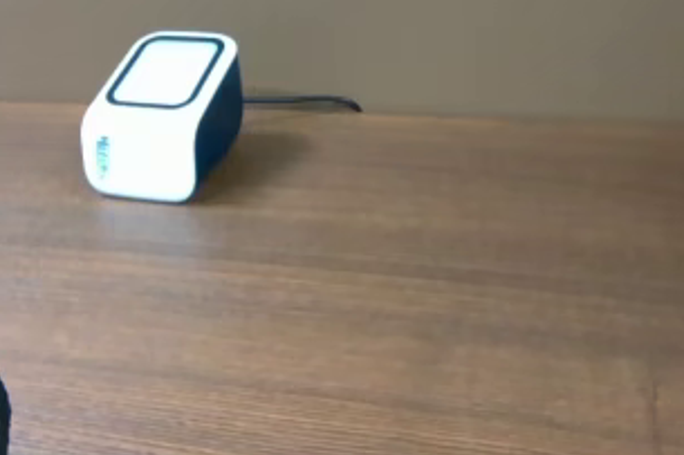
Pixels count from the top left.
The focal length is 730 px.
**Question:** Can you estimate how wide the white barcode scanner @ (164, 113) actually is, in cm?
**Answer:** 11.2 centimeters

